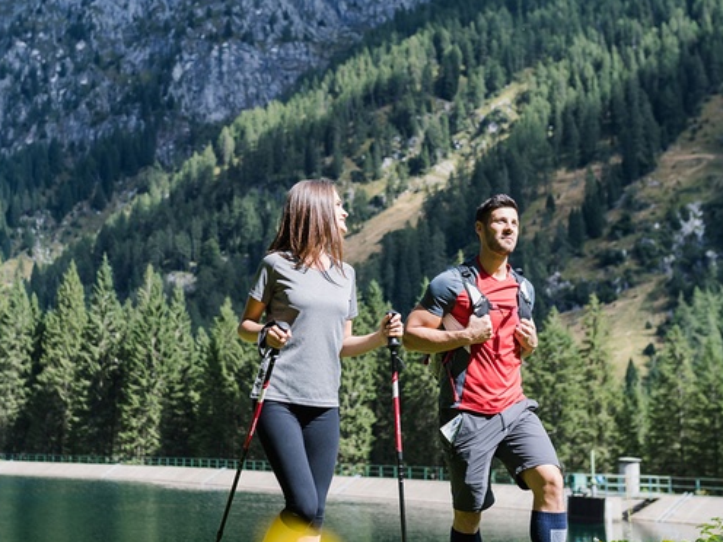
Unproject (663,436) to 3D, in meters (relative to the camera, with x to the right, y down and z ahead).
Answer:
(18.24, 10.02, 57.59)

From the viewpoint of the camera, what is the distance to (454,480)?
633 centimetres

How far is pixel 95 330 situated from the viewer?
3022 inches

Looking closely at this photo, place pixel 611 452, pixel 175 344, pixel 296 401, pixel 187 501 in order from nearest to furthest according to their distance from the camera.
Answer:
pixel 296 401, pixel 187 501, pixel 611 452, pixel 175 344

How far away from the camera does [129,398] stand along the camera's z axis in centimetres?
7116

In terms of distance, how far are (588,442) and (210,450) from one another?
26.6 meters

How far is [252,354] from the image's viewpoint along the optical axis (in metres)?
64.1

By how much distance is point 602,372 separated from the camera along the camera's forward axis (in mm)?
69504

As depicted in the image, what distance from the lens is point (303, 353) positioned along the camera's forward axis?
213 inches

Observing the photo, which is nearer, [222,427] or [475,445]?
[475,445]

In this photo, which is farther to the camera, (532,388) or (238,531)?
(532,388)

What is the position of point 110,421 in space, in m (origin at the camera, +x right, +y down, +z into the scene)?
(-20.79, 12.50, 74.55)

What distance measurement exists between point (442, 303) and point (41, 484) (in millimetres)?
58687

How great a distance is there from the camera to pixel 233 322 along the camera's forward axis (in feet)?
242

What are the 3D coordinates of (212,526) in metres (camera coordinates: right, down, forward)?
(-5.70, 9.72, 34.71)

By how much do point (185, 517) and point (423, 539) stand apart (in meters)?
11.0

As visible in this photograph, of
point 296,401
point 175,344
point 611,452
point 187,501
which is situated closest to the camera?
point 296,401

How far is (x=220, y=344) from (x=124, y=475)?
11.6 metres

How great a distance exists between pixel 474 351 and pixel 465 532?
130cm

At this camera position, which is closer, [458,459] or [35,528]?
[458,459]

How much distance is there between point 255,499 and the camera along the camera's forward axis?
48848mm

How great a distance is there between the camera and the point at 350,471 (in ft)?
193

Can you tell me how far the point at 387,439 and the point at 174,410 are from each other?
19.0 metres
